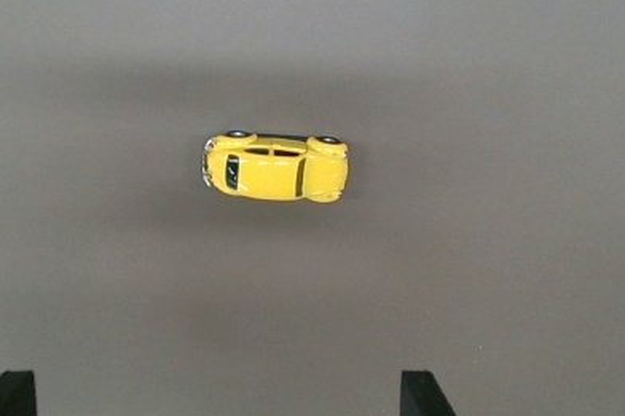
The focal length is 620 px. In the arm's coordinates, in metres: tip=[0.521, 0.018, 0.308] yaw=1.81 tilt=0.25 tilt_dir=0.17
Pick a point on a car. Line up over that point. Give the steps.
Car: pixel (267, 166)
Spot straight below the gripper: (252, 89)
Error right in the image ~ 0.011 m
Error up in the image ~ -0.047 m
Image right, in the arm's axes = (cos(yaw), sin(yaw)) = (cos(1.81), sin(1.81)) = (-0.237, 0.972)
Image up, in the arm's axes = (-sin(yaw), cos(yaw)) = (-0.972, -0.237)
Move = error right * image right + error up * image up = 0.011 * (-0.237, 0.972) + (-0.047) * (-0.972, -0.237) = (0.043, 0.022) m
New position = tip + move = (0.521, 0.018) + (0.043, 0.022) = (0.564, 0.040) m
Distance to move = sqrt(0.043**2 + 0.022**2) = 0.048 m
Lined up to begin with (within 0.02 m)? 0.048 >= 0.02, so no
